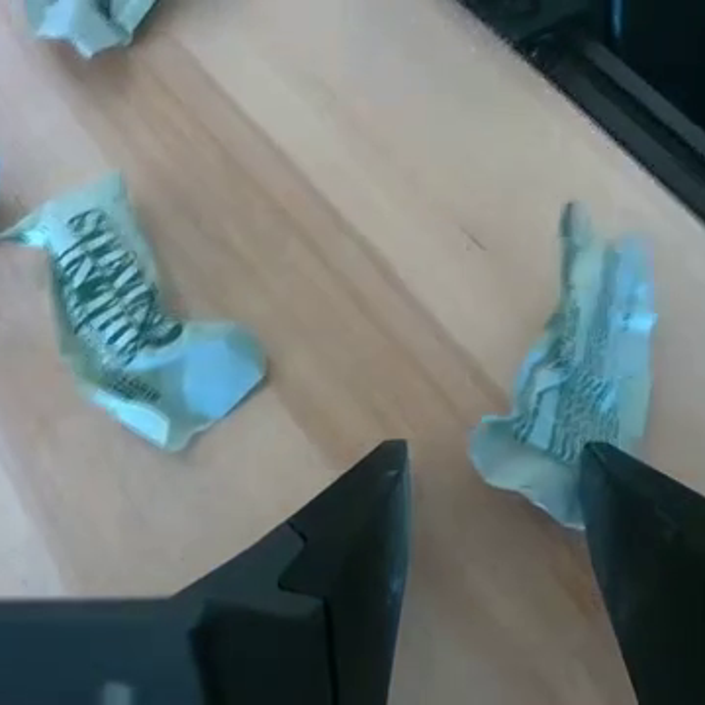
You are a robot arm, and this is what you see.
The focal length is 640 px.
Prompt: A mislabeled point sits on the green-and-white packet located at (x=584, y=378) although it was supposed to mark the small pale green packet located at (x=167, y=371). Is the mistake an offset to the left or right?
Response: right

Prompt: Scanning the photo from the right edge inward, does the small pale green packet located at (x=167, y=371) show up earlier than the green-and-white packet located at (x=584, y=378)?
Response: no

